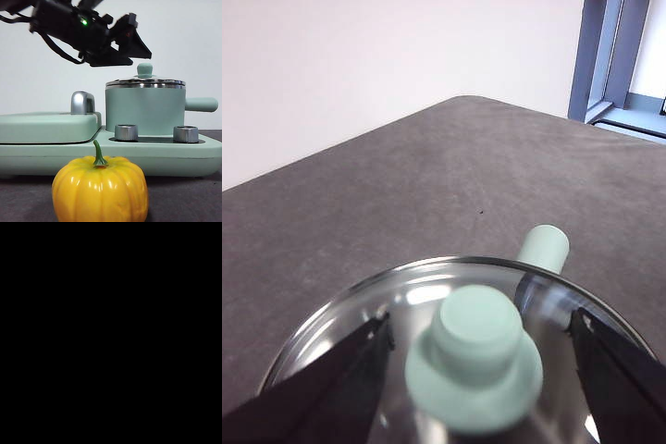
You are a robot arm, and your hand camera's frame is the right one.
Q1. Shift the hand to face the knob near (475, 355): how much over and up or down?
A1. Left by 0.003 metres, down by 0.020 metres

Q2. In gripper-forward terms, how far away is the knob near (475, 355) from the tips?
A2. 0.010 metres

